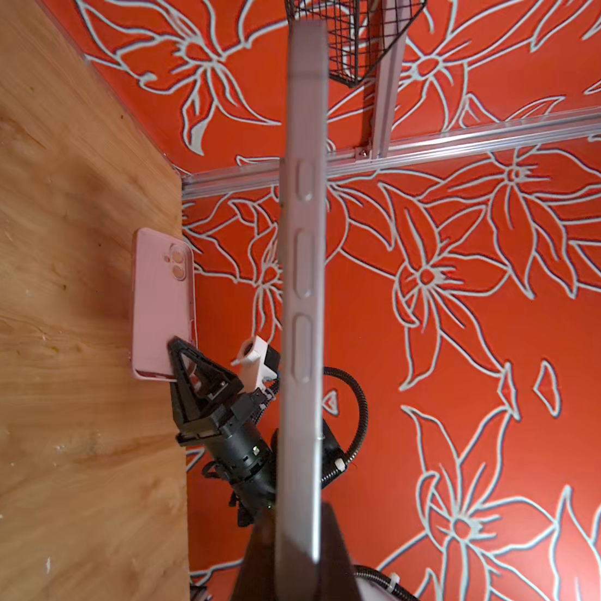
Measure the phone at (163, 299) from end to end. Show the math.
Physical size: about 15.7 cm
Endpoints: (162, 379), (165, 234)
Apparent size = sqrt((165 - 162)^2 + (379 - 234)^2) = 145 px
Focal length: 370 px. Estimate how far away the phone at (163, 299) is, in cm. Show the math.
Depth = focal length * physical size / apparent size = 370 * 15.7 / 145 = 40.1 cm
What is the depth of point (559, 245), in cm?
65.9
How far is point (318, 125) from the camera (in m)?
0.07
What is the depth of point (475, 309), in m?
0.67
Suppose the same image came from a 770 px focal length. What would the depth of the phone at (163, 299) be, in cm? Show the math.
Depth = focal length * physical size / apparent size = 770 * 15.7 / 145 = 83.4 cm
